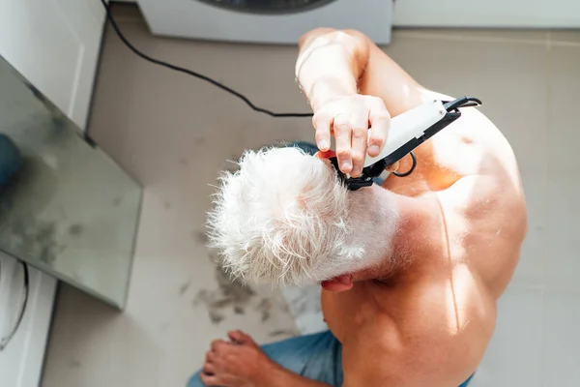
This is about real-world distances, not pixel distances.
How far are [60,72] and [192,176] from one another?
38cm

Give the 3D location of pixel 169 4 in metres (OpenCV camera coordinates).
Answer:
(-0.28, -0.45, 1.27)

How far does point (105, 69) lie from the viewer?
1.43 meters

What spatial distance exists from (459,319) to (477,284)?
6cm

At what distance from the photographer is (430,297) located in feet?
2.38

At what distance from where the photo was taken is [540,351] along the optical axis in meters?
1.20

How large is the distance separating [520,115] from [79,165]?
1035 millimetres

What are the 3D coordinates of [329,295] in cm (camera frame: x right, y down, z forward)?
(7, 18, 94)

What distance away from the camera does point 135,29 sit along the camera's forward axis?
1.45 m

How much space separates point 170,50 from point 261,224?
1.00 meters

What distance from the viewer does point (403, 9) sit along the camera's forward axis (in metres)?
1.33

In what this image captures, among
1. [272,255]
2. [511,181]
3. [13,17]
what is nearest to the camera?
[272,255]

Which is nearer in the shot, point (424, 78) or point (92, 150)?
point (92, 150)

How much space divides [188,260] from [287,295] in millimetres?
253

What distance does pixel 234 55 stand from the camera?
142cm

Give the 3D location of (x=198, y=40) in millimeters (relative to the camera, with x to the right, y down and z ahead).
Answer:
(-244, -409, 1430)

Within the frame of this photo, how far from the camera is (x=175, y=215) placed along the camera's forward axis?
1.32 m

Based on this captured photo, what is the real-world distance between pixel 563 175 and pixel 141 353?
3.55 feet

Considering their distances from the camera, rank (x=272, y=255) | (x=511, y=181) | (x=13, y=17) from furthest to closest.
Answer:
(x=13, y=17) > (x=511, y=181) > (x=272, y=255)

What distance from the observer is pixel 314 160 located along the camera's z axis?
0.58 metres

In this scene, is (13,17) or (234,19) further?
(234,19)

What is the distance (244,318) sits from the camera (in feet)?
4.09
